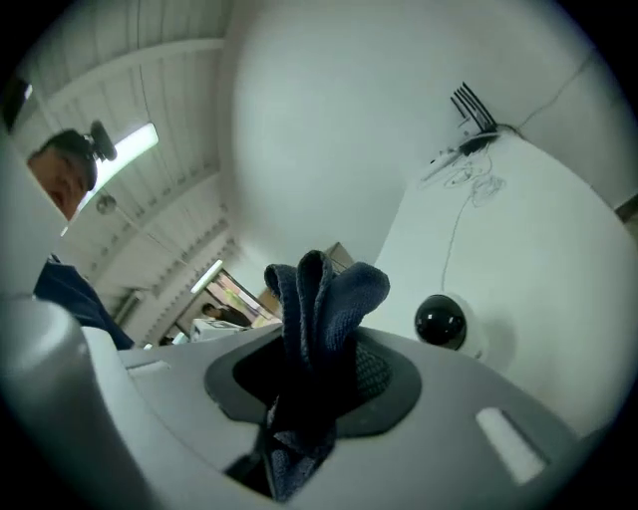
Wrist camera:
Operator: What's the camera's distance to the surface at column 198, row 234, in cm?
Robot: Around 276.2 cm
Operator: What's the camera's distance to the surface at column 339, row 293, in cm?
Robot: Around 8.7 cm
Operator: What's the camera's distance to the surface at column 446, row 312, in cm?
Robot: Around 11.0 cm
Operator: What's the camera's distance to the surface at column 201, row 128, in cm?
Robot: Around 120.0 cm
Operator: What's the camera's distance to the surface at column 294, row 296, in cm?
Robot: Around 9.0 cm
Operator: What's the camera's distance to the surface at column 319, row 178, in cm?
Robot: Around 116.7 cm
Operator: What is the depth value of the surface at column 256, row 212, in cm?
Robot: Around 210.1 cm
Operator: Please determine how far apart the surface at column 319, row 178 and the surface at column 339, row 293 are. (Unit: cm)
Robot: Around 124.2 cm
